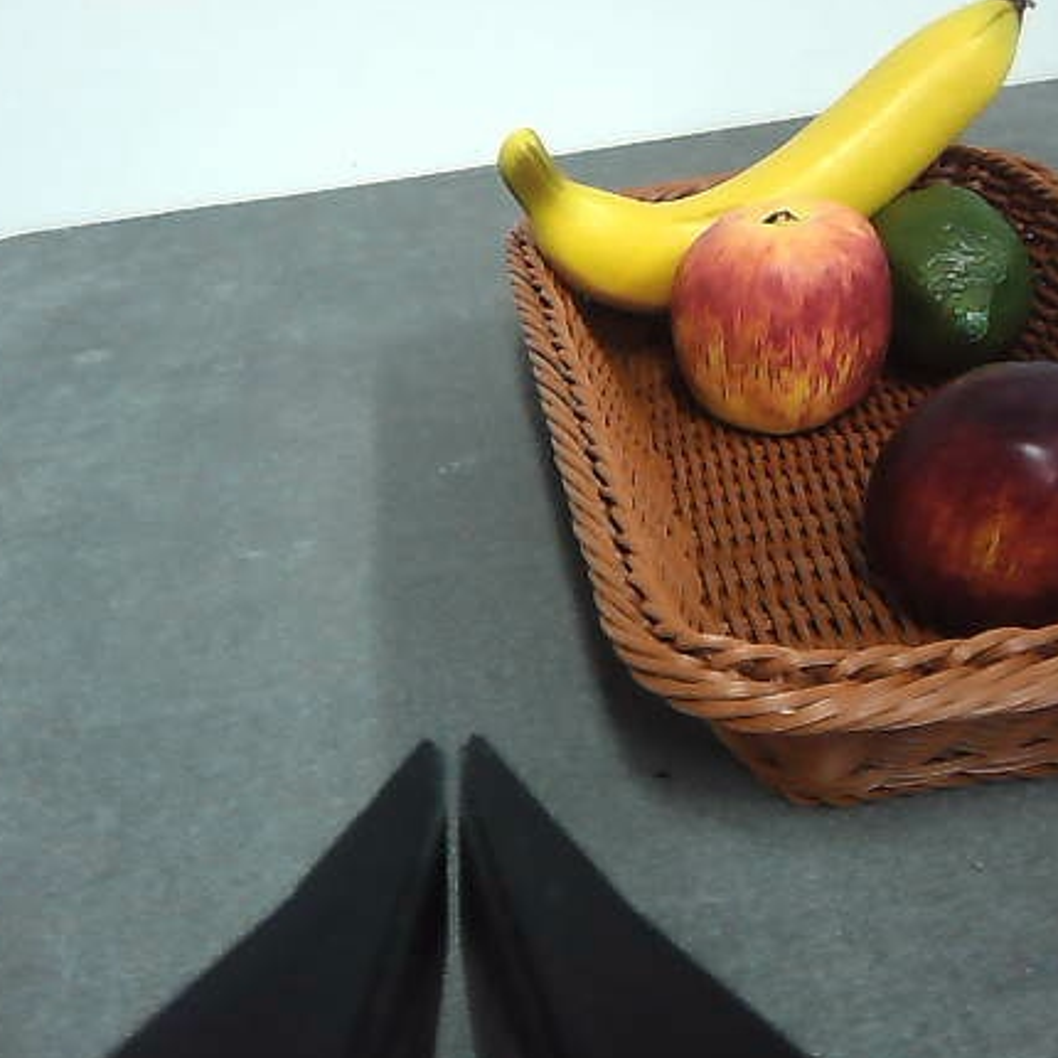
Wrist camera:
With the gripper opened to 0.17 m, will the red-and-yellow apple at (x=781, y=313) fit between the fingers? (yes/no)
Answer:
Yes
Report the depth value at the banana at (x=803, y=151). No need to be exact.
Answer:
0.41 m
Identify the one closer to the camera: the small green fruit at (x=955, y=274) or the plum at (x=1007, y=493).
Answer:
The plum
